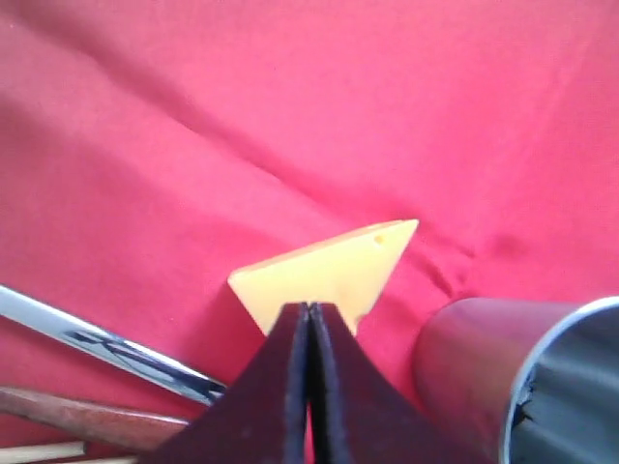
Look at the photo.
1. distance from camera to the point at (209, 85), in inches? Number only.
7.5
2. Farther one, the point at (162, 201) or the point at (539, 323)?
point at (162, 201)
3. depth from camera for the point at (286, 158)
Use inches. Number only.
7.7
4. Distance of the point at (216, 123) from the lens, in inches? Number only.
7.5
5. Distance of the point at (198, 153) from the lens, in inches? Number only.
7.4
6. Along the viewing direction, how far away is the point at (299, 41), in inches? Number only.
7.8
